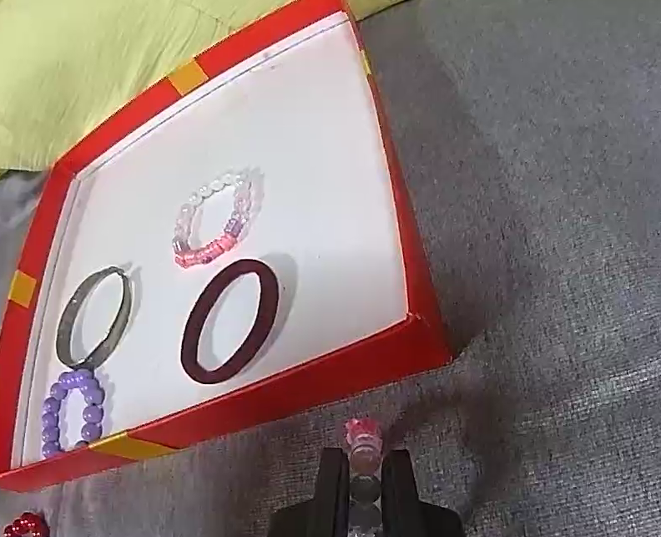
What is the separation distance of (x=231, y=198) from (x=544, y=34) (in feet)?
0.600

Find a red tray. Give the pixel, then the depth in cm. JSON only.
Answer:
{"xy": [216, 425], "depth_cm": 17.6}

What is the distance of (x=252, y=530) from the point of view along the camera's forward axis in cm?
15.9

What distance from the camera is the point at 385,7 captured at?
12.36 inches

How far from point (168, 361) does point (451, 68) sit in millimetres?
197

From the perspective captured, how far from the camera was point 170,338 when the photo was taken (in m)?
0.226

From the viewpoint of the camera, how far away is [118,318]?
0.251 meters

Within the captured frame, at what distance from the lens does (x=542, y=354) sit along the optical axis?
14.5 cm

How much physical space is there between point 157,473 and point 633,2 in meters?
0.332

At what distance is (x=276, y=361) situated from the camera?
188mm

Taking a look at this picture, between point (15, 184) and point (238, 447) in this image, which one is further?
point (15, 184)

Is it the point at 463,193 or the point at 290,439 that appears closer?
the point at 290,439

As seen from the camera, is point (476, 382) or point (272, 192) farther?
point (272, 192)

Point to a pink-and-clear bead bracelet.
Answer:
(365,452)

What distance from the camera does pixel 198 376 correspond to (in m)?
0.200

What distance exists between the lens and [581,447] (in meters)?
0.124

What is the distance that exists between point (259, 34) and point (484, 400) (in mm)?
287

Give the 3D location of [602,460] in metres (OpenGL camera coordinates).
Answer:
(0.075, -0.051, -0.119)

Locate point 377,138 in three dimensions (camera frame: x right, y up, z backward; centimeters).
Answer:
(2.1, 6.0, -23.0)
